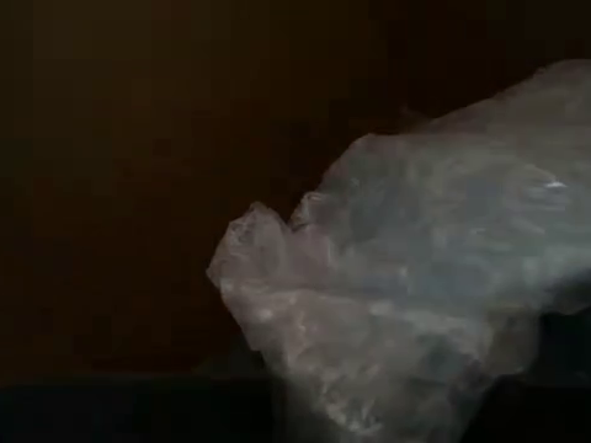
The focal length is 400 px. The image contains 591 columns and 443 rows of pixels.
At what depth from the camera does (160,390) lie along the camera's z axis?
3.3 centimetres

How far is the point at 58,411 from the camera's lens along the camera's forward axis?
3.3cm

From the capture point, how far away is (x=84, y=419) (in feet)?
0.108

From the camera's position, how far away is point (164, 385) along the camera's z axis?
0.110 feet
